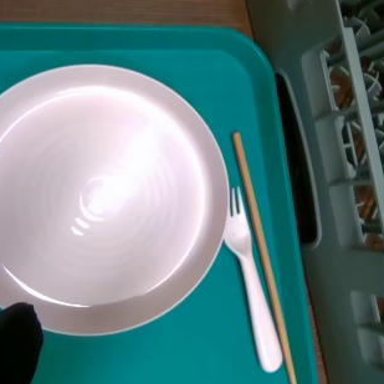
The distance between the lens and the white fork at <251, 293> is 33 cm.
By my estimate, the point at <141, 144> is 31 cm from the camera.
The wooden stick at <267, 267> appears at a camera distance of 34 cm.
The camera is separated from the white plate at <90, 194> by 30 cm.
The distance between the lens and the point at <118, 199> is 31 cm.
